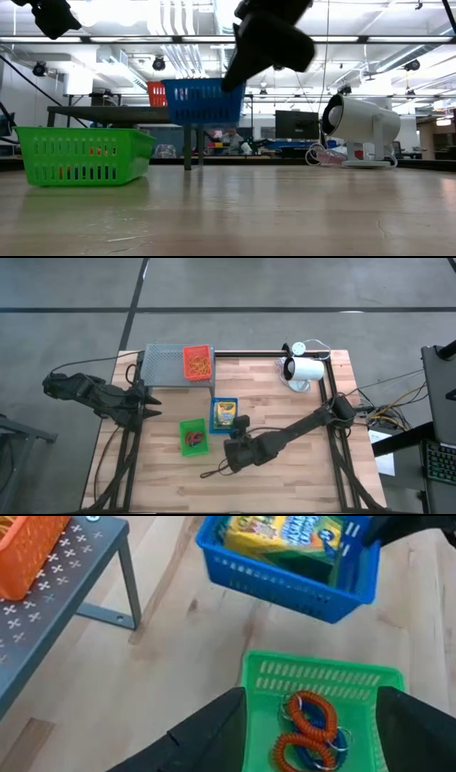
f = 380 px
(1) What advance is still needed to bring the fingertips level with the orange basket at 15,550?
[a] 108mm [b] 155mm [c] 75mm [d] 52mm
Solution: a
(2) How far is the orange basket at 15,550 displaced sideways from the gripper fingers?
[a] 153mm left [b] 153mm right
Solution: a
